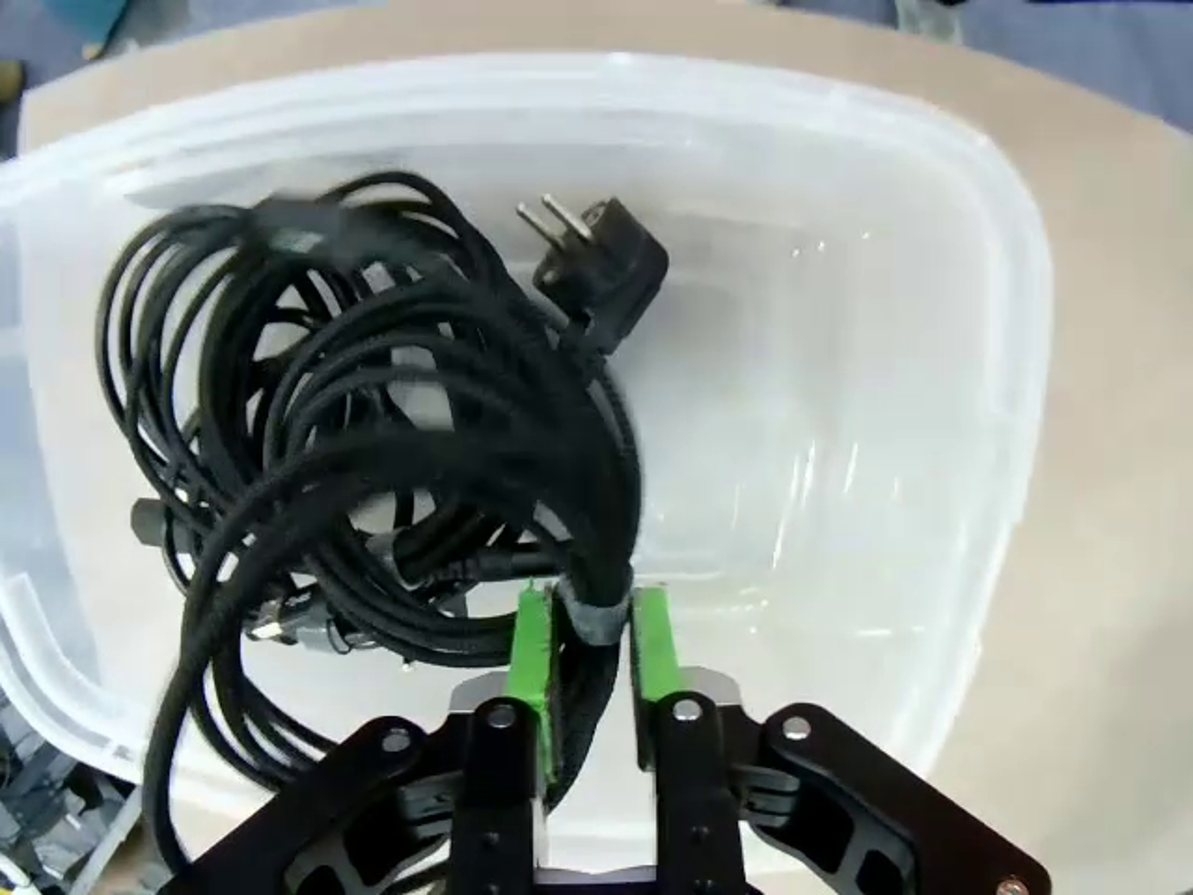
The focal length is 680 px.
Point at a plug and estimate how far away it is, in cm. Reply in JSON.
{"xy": [603, 271], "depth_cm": 18.8}
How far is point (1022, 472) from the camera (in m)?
0.131
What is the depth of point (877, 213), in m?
0.211
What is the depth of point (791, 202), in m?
0.210
